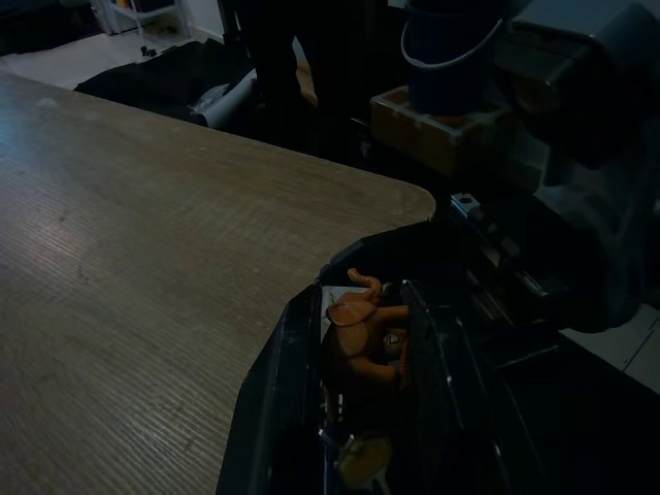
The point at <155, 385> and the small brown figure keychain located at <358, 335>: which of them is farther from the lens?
the point at <155, 385>
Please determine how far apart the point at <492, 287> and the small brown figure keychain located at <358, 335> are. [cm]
10.8 cm
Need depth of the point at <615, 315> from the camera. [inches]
6.5 in
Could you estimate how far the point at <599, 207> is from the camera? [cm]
16.3 cm
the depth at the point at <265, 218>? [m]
0.338 m
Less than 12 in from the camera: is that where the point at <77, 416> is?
yep
